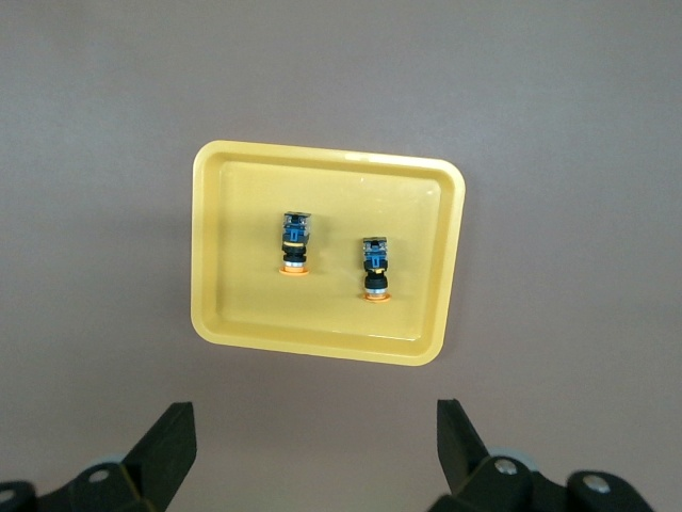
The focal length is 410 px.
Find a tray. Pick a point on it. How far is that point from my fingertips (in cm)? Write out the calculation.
Where the fingertips would meet: at (316, 408), depth ~ 16.4 cm
Tray: at (406, 200), depth ~ 52.2 cm
Ahead = object depth - fingertip depth = 52.2 - 16.4 = 35.8 cm
Right of the fingertips ~ 9.0 cm
Down from the fingertips ~ -13.3 cm
Straight-line distance = sqrt(ahead**2 + right**2 + down**2) = sqrt(35.8**2 + 9.0**2 + (-13.3)**2) = 39.2 cm
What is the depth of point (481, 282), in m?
0.533
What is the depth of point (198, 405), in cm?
60.1
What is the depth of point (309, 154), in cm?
49.9
